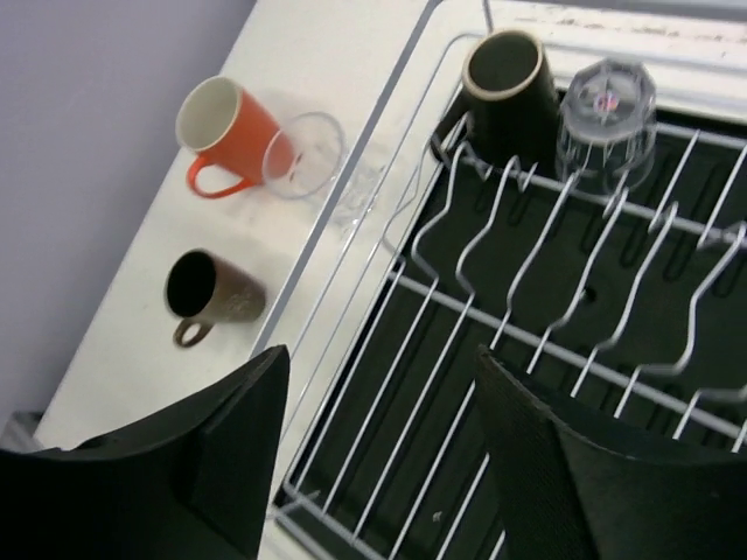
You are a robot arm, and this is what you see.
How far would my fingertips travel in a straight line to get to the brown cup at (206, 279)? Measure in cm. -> Around 35.3 centimeters to the brown cup at (206, 279).
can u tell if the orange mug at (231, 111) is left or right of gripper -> I'm going with left.
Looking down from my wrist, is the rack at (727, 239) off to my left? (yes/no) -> No.
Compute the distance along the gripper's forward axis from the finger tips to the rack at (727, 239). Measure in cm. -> Around 12.5 centimeters forward.
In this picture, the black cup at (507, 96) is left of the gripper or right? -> Should be right.
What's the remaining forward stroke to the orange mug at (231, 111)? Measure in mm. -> I'd say 356 millimeters.
